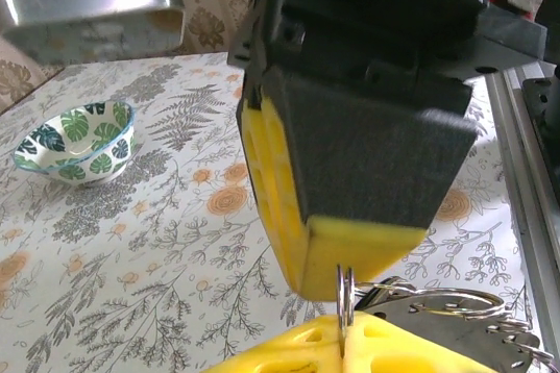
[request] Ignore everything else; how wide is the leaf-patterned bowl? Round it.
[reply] 5 inches.
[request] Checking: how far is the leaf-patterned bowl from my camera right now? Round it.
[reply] 18 inches.
